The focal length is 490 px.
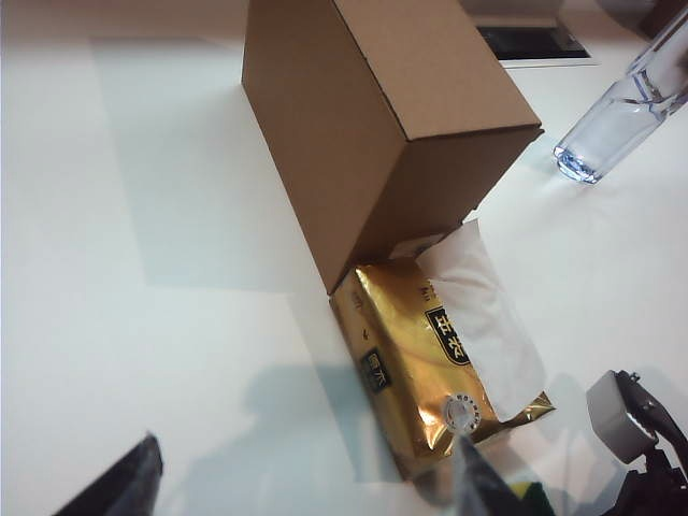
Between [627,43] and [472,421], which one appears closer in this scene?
[472,421]

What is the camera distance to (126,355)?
31.1cm

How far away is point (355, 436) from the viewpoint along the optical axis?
0.328 m

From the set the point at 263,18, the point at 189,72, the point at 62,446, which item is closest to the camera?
the point at 62,446

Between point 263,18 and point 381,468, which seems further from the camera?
point 263,18

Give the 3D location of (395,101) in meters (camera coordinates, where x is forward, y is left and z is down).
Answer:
(0.247, -0.021, -0.080)

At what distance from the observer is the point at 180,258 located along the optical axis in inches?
14.05

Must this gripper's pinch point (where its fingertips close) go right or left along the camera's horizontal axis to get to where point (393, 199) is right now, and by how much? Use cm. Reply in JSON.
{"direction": "right", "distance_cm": 3.3}

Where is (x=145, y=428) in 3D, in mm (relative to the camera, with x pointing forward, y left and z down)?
(293, 124, 101)

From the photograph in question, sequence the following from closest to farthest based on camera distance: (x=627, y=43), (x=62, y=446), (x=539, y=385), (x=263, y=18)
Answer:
(x=62, y=446), (x=539, y=385), (x=263, y=18), (x=627, y=43)

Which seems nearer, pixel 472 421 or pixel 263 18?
pixel 472 421

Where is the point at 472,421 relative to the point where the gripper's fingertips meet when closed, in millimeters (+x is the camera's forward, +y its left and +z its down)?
(196, -80, 59)

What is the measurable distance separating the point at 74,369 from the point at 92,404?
0.083 feet

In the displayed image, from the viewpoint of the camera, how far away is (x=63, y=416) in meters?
0.283

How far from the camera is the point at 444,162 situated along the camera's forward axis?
0.266 meters

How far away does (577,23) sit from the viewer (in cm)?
76.4

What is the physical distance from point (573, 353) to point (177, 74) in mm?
432

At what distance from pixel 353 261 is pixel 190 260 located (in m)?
0.121

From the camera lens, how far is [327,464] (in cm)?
31.4

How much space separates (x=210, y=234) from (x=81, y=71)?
19.2 cm

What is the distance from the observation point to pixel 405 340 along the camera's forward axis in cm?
31.1

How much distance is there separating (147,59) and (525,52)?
1.597 feet

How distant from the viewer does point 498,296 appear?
353 mm

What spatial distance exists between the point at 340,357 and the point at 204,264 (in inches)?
4.75

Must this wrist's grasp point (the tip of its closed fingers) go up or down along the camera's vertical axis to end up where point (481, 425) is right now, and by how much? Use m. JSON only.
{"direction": "down", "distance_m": 0.061}

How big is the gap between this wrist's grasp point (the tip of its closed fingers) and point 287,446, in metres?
0.235

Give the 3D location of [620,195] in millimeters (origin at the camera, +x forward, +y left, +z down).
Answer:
(564, -307, -74)
